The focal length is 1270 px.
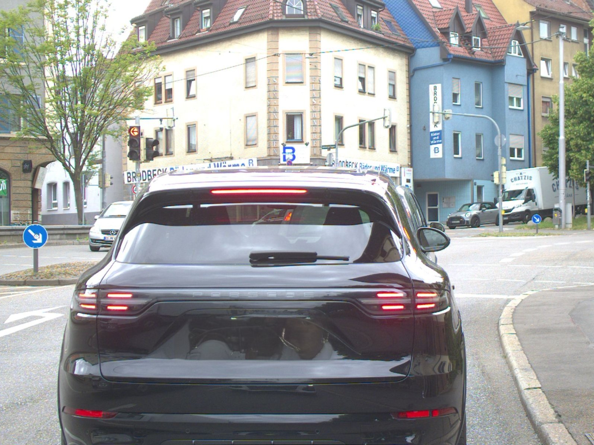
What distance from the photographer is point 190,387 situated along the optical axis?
18.4 feet

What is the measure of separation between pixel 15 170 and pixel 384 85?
25705mm

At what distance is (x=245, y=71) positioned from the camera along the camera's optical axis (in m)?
71.6

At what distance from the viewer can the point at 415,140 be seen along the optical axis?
7802cm

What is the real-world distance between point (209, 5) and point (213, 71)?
3.81 m

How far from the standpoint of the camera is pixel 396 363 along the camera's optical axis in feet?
18.2

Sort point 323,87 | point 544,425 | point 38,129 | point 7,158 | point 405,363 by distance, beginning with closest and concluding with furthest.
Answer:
point 405,363 < point 544,425 < point 38,129 < point 7,158 < point 323,87

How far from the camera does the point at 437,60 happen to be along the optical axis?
7843 centimetres

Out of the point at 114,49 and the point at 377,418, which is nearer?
the point at 377,418

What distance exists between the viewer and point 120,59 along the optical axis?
53294 mm

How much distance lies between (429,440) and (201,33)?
2777 inches

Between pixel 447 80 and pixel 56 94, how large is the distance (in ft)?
93.6

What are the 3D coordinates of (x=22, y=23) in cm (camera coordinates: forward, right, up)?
(5173, -1117, 804)

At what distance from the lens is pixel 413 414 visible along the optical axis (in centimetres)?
566

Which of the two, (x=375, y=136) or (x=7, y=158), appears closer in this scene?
(x=7, y=158)

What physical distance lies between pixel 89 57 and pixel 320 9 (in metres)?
21.4

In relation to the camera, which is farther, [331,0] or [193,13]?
[193,13]

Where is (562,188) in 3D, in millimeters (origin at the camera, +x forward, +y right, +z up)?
(76897, 16009, 2058)

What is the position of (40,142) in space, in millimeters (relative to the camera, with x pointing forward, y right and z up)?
(57487, -11601, 3590)

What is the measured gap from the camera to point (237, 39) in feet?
237

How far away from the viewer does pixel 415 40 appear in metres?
77.3

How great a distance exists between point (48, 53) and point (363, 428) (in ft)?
159

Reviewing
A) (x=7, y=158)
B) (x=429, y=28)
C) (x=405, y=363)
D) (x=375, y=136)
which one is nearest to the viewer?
(x=405, y=363)
